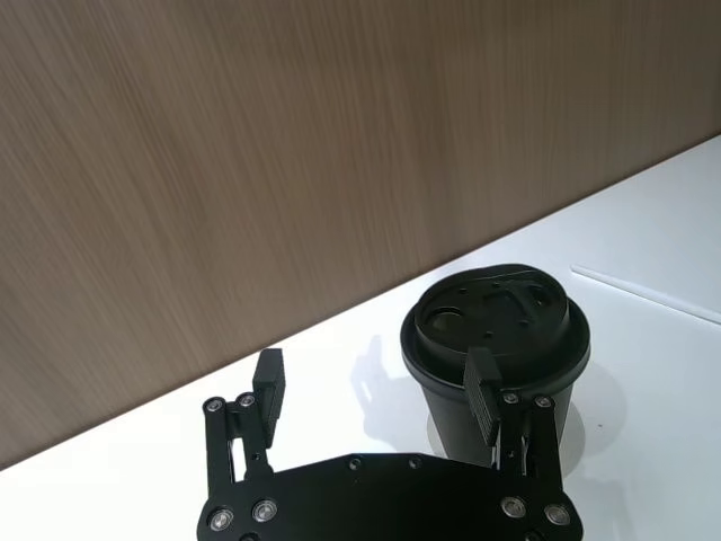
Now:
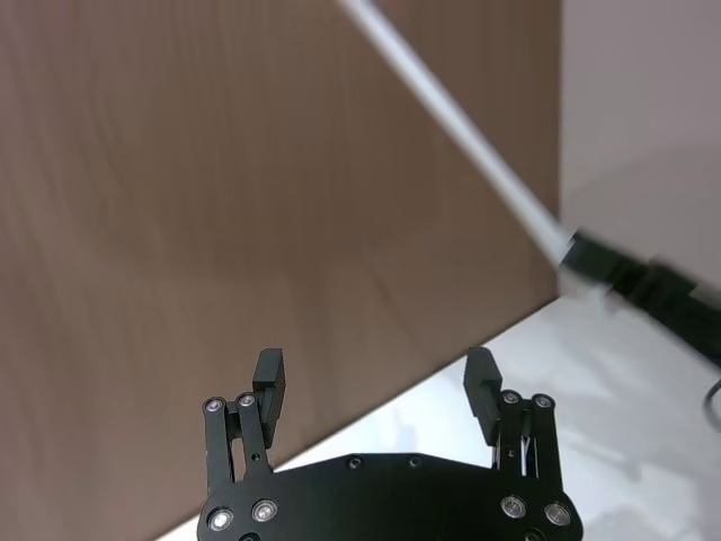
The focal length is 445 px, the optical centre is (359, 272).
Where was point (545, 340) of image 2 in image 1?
[685, 195]
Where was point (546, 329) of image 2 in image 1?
[687, 183]
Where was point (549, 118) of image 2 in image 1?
out of view
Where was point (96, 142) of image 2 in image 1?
out of view
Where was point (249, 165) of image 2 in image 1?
out of view
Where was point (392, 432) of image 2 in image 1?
hidden
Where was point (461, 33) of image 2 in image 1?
out of view
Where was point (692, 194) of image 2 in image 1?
out of view
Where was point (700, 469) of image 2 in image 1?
out of view
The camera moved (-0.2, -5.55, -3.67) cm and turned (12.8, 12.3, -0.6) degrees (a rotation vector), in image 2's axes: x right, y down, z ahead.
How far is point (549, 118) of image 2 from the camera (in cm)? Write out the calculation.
In image 1: out of view, so can't triangulate
Depth by eye ≈ 53.9 cm
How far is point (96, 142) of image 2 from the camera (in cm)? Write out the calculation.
In image 1: out of view, so can't triangulate
Depth by eye ≈ 26.6 cm
